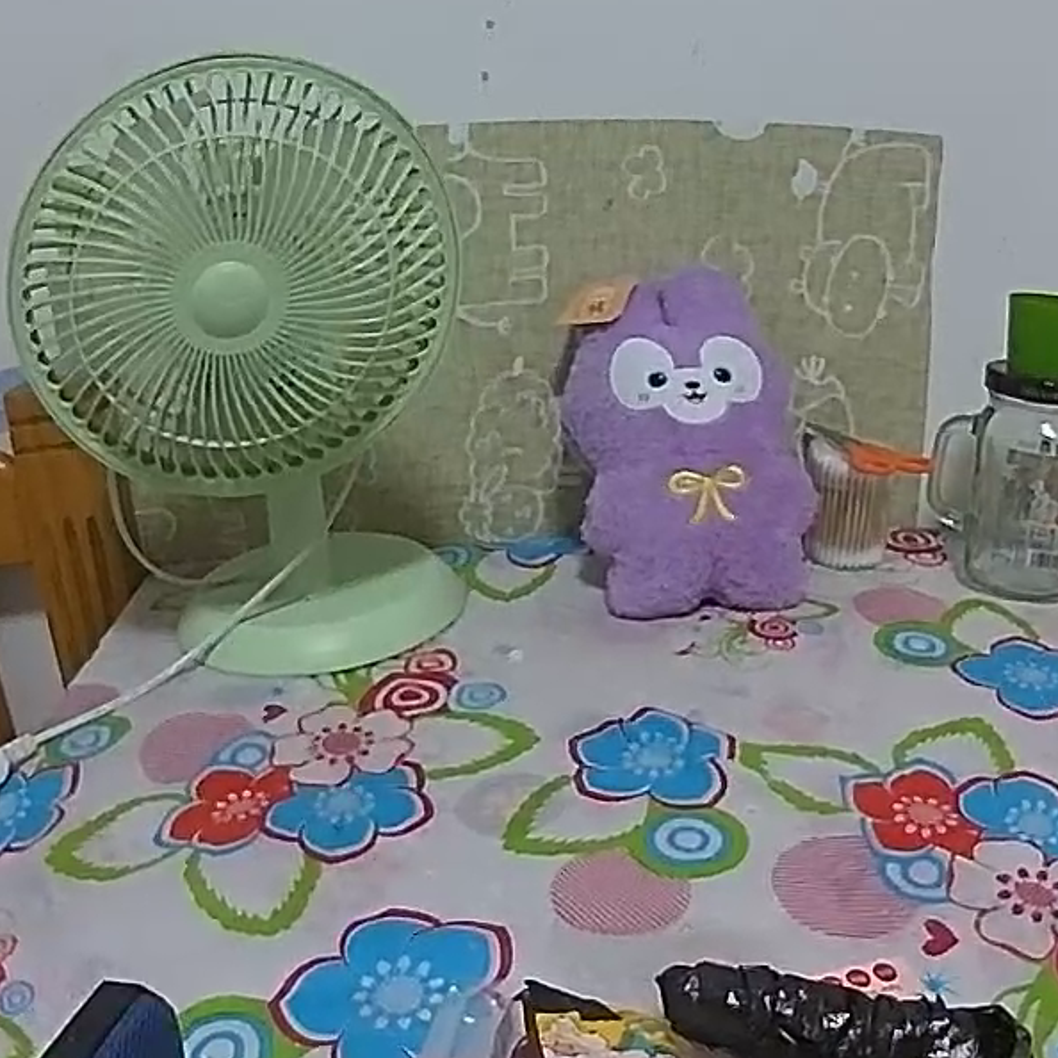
> From what you can see, is the fluffy purple plush toy too wide to fit between fingers opened to 9 cm? Return a boolean.
true
> To be centred horizontally in the shot, must the fluffy purple plush toy move to the right or to the left?
left
